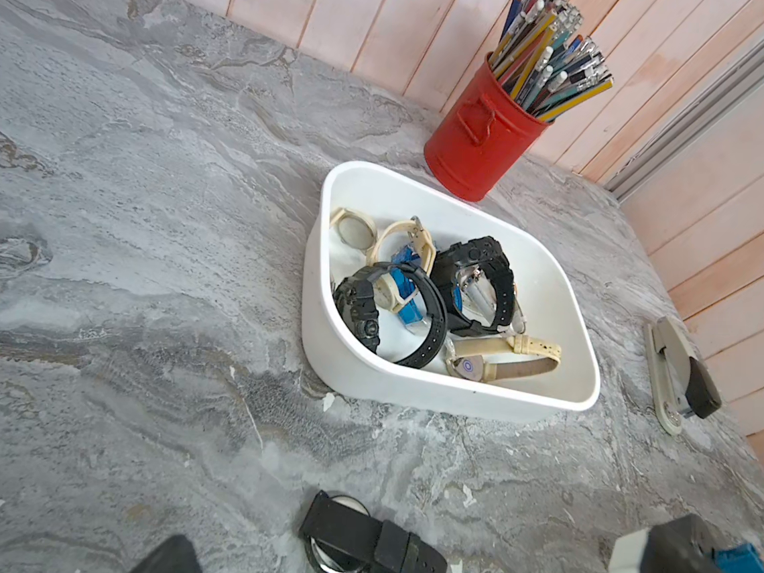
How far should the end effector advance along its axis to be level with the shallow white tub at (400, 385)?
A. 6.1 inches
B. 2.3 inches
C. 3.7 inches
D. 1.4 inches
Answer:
A. 6.1 inches
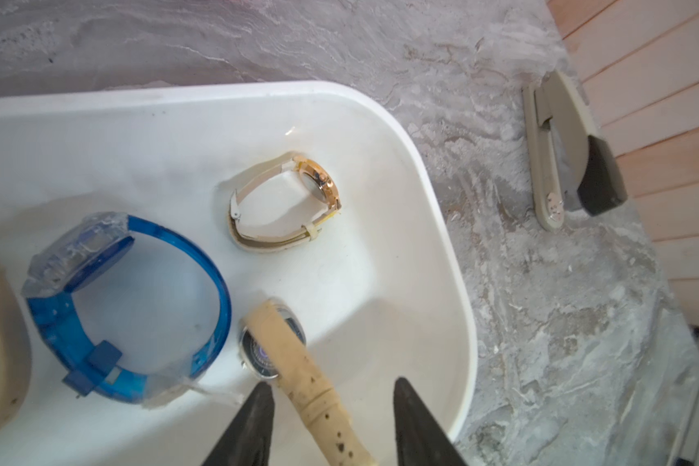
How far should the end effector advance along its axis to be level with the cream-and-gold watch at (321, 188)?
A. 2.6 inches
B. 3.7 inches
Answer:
B. 3.7 inches
